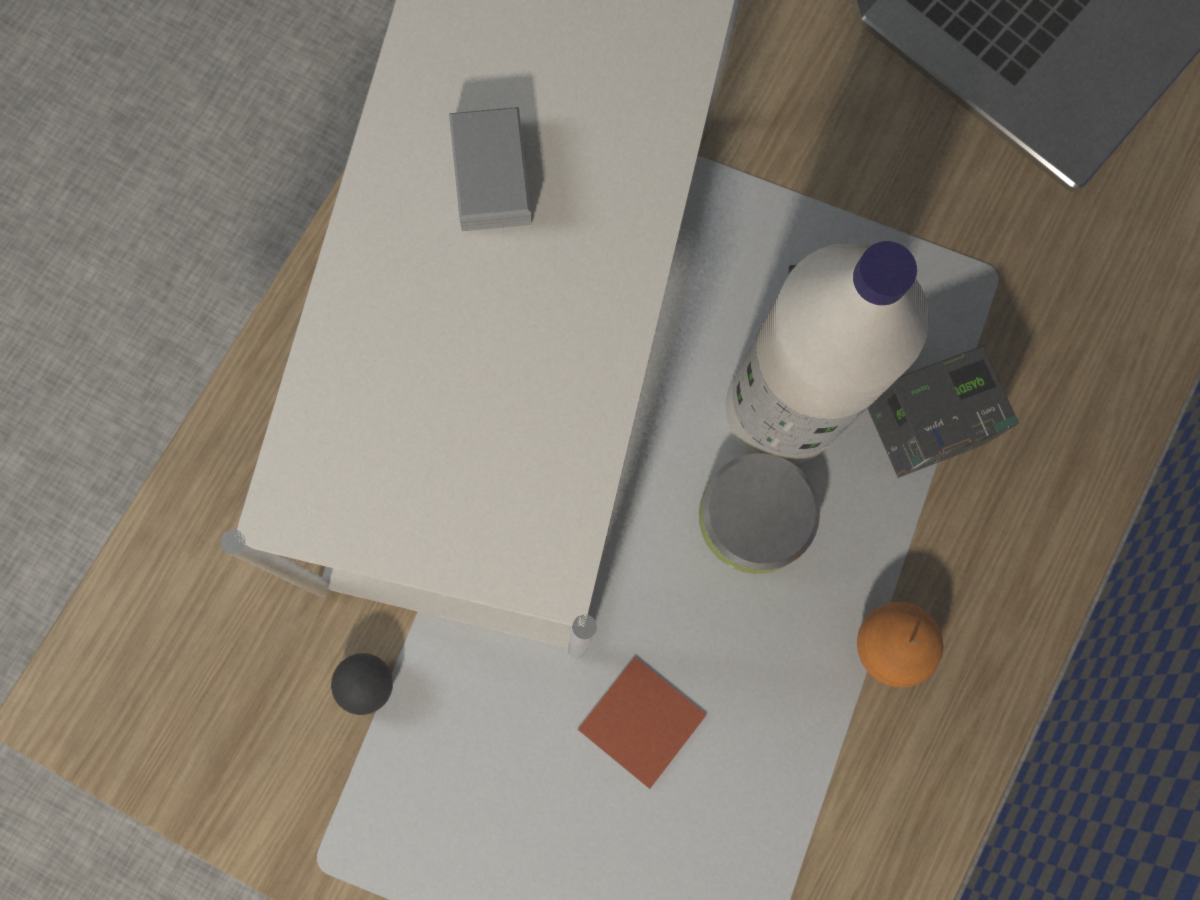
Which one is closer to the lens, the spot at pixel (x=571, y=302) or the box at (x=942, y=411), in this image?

The spot at pixel (x=571, y=302).

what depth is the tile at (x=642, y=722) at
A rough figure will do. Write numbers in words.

Ninety centimetres.

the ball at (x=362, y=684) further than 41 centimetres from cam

Yep.

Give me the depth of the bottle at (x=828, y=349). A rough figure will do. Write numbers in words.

Seventy centimetres.

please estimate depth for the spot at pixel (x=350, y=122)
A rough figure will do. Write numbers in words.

One hundred seventy-two centimetres.

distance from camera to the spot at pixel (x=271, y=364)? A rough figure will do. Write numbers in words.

Ninety-five centimetres.

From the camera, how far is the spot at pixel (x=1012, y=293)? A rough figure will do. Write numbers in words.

Ninety-eight centimetres.

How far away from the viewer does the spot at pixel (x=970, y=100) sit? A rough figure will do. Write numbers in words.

One hundred centimetres.

